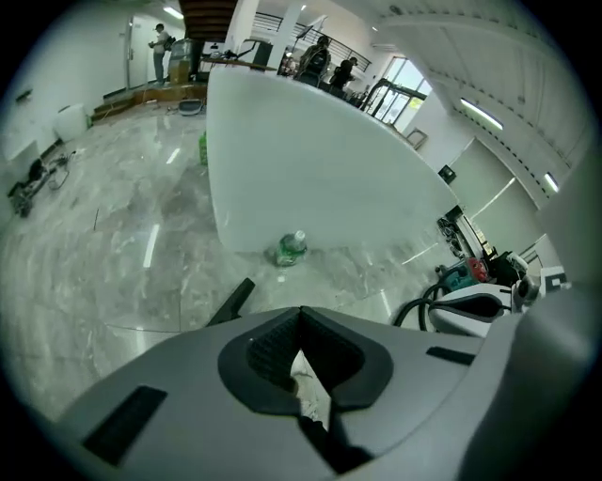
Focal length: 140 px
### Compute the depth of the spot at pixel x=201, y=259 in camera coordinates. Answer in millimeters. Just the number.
511

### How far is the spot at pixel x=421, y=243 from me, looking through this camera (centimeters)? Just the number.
128.9

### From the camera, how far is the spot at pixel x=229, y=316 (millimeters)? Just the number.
390

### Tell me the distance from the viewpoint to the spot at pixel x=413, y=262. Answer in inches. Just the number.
40.1

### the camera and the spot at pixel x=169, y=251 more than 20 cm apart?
yep

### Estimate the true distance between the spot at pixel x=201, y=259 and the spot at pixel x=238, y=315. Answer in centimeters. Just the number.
27.4

